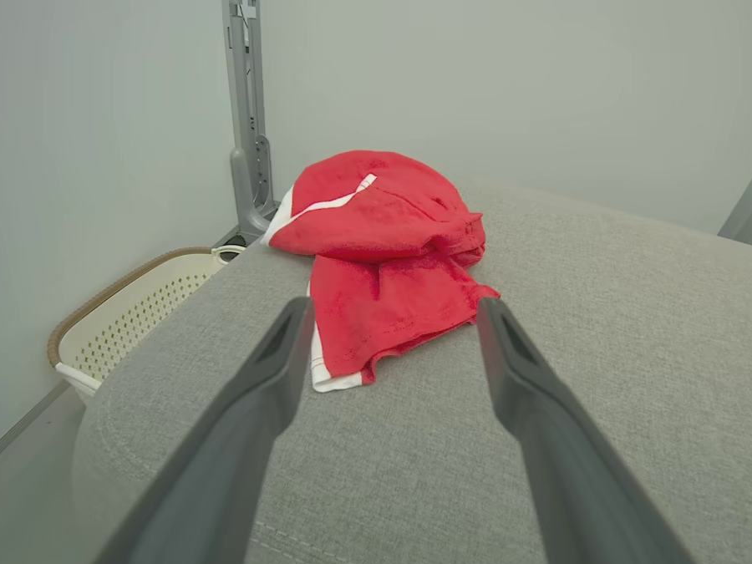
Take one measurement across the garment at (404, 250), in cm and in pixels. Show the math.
Real size: about 13.7 cm
Edge pixels: (309, 285), (480, 223)
Size in pixels = sqrt((480 - 309)^2 + (285 - 223)^2) = 182 px
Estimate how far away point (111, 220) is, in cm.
57.1
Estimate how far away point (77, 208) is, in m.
0.51
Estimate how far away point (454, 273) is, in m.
0.31
